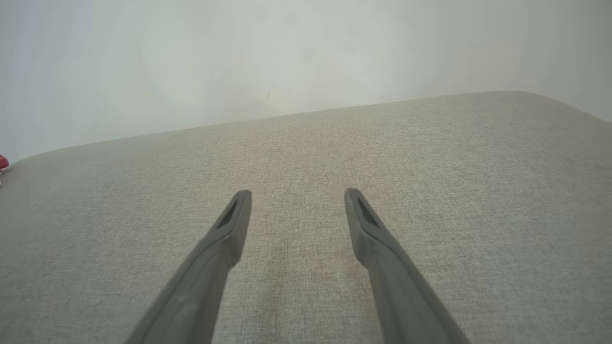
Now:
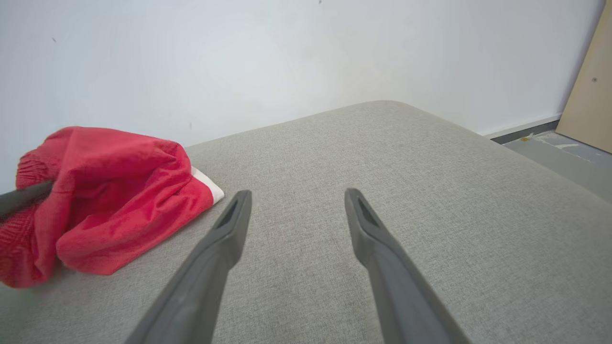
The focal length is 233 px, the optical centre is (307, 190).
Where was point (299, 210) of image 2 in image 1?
[456, 252]
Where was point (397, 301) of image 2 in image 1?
on the gripper
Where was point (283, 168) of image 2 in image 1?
[411, 170]
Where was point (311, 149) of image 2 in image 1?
[449, 148]
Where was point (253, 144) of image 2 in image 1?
[355, 127]
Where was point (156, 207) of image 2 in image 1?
hidden
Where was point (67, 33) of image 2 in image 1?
out of view
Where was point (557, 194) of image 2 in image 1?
out of view
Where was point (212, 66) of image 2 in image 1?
[307, 26]
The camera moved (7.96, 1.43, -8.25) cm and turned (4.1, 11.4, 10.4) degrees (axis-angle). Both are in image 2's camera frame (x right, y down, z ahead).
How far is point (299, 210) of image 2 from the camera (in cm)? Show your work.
Match in image 1: (456, 252)
Lens distortion: small
Without the rotation = (456, 252) rotated by (-4.1, -11.4, -10.4) degrees = (408, 241)
Parallax in x = 408 - 299 = 109 px
Pixels from centre = 408 - 307 = 101 px
Depth = (focal length · move right - pixels from centre · move ahead) / parallax = (233 · 7.96 - 101 · (-8.25)) / 109 = (1854.68 - (-833.25)) / 109 = 2687.93 / 109 = 24.7 cm
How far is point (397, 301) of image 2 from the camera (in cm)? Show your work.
Match in image 1: it moves with the camera, so can't triangulate
Depth ≈ 6.3 cm
